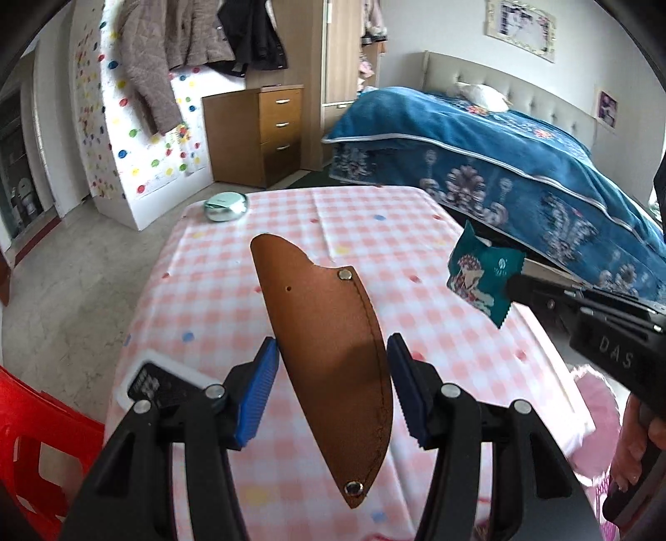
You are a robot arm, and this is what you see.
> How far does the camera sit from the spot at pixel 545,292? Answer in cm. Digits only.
8.7
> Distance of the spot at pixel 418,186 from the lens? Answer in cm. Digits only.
54.4
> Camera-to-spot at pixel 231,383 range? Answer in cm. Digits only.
8.1
